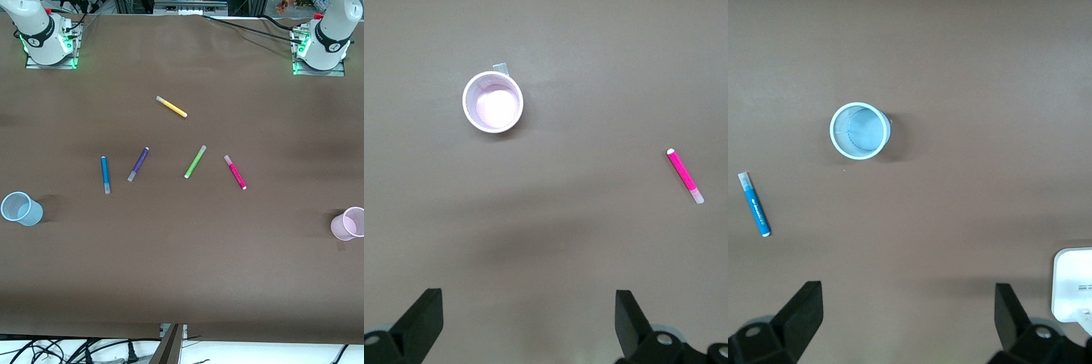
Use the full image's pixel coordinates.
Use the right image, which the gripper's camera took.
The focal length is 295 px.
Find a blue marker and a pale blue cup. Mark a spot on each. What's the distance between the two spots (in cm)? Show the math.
Blue marker: pixel (754, 203), depth ≈ 57.1 cm
Pale blue cup: pixel (860, 131), depth ≈ 54.9 cm
Difference in the image plane ≈ 25.4 cm
Depth difference = 57.1 - 54.9 = 2.2 cm
Distance = sqrt(difference in the image plane^2 + depth difference^2) = sqrt(25.4^2 + 2.2^2) = 25.5 cm
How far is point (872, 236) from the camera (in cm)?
59.9
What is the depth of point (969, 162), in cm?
57.7
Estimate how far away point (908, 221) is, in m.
0.595
